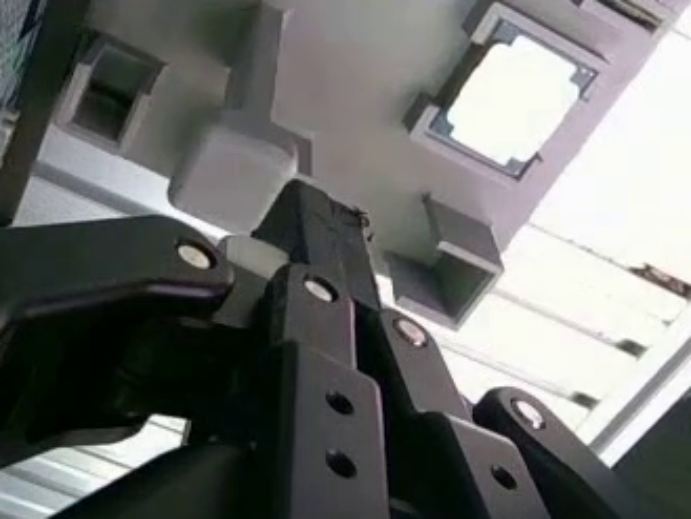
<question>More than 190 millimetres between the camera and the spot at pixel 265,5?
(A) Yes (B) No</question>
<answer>(A)</answer>
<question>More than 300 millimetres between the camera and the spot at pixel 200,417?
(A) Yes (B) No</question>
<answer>(B)</answer>
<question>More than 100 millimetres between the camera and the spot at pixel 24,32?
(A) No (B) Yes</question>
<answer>(B)</answer>
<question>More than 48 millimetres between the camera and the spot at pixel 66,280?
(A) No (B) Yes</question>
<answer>(B)</answer>
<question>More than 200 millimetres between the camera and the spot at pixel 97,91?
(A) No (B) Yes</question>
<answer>(B)</answer>
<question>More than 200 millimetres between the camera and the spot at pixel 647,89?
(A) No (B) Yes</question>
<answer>(B)</answer>
